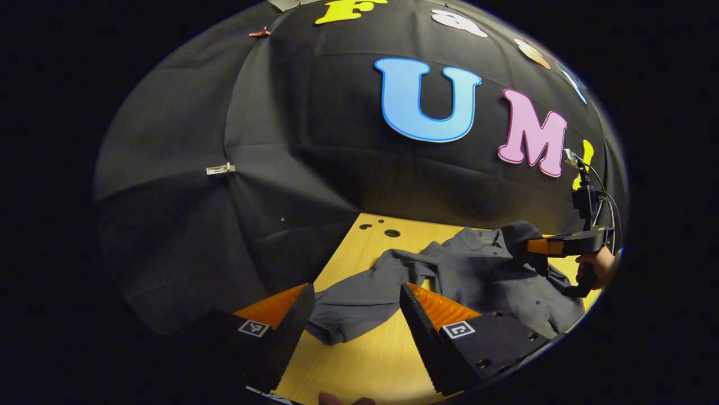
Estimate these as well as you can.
1. What's the depth of the garment at (x=478, y=275) in this frame? Report lengths in millimeters. Roughly is fine. Just the number.
370
2. I want to know how far the point at (x=306, y=230) is from the camera. Report lengths in millimeters. Roughly is fine. Just the number.
663
3. How far into the scene is the point at (x=206, y=229), counting from the camera? Report lengths in millimeters. Roughly is fine. Just the number.
379
